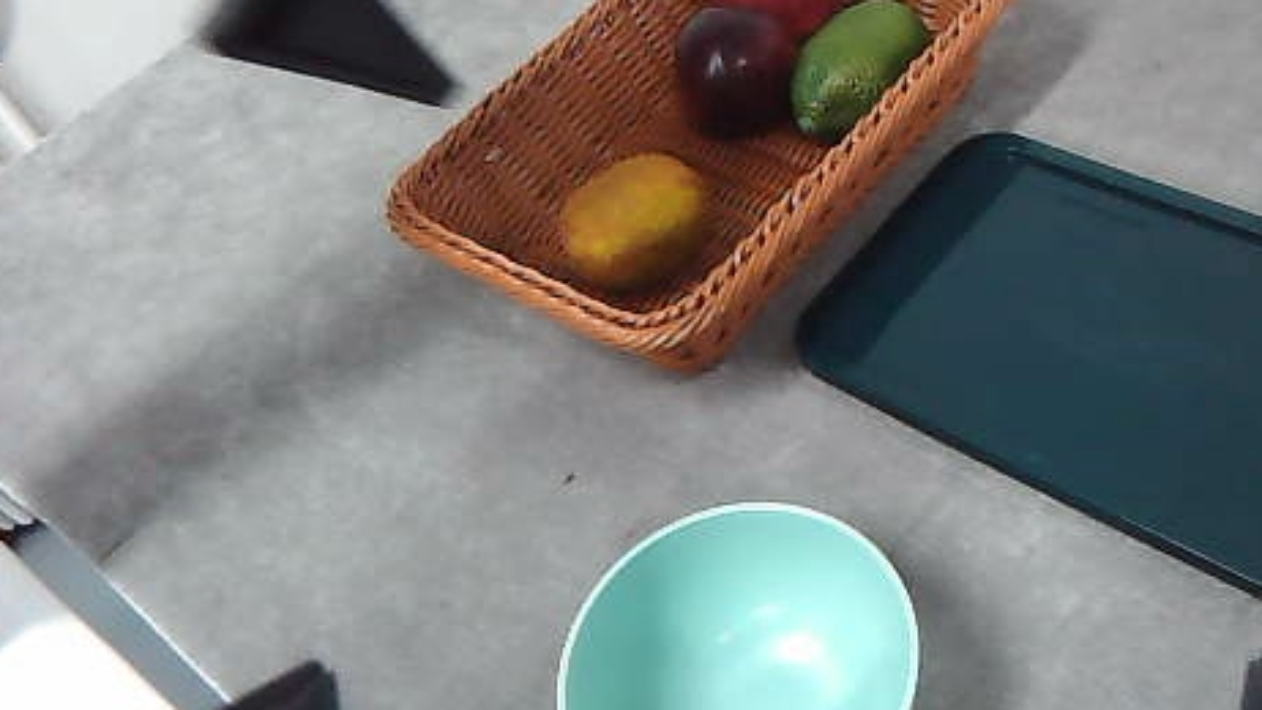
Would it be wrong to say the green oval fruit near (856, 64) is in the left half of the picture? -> yes
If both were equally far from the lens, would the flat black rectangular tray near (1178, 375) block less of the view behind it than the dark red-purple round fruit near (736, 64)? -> no
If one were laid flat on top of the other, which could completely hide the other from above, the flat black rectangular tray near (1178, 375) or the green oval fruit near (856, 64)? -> the flat black rectangular tray
